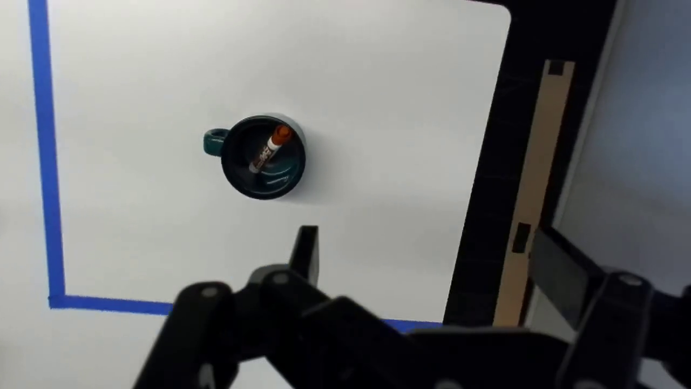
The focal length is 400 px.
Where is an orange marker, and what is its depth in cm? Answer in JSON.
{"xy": [268, 153], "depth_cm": 50.2}
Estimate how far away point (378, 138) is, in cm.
58.0
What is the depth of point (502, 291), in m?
1.538
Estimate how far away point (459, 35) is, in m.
0.544
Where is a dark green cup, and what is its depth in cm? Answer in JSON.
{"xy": [282, 174], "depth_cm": 55.8}
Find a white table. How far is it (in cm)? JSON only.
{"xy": [388, 124], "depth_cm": 57.6}
